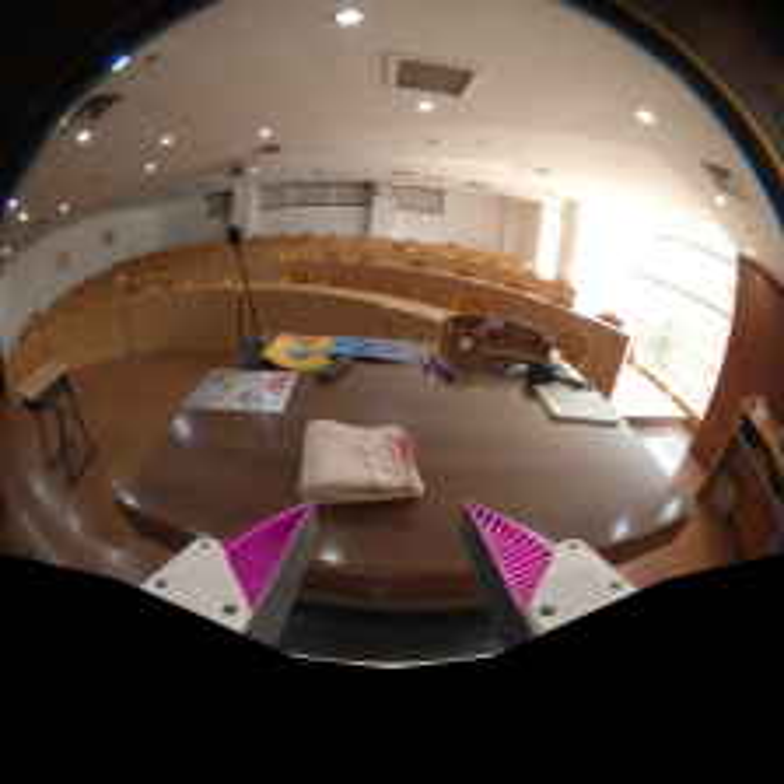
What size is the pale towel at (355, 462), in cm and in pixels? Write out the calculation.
True span ≈ 18.1 cm
Edge pixels: (302, 462), (411, 462)
Span in pixels = 411 - 302 = 109 px
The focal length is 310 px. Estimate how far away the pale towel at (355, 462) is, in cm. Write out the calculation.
Depth = focal length × true span / span in pixels = 310 × 18.1 / 109 = 51.5 cm
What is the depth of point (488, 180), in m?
4.20
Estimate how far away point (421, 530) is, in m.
0.42
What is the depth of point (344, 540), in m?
0.40
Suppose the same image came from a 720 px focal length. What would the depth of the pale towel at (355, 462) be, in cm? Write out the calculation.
Depth = focal length × true span / span in pixels = 720 × 18.1 / 109 = 119.6 cm
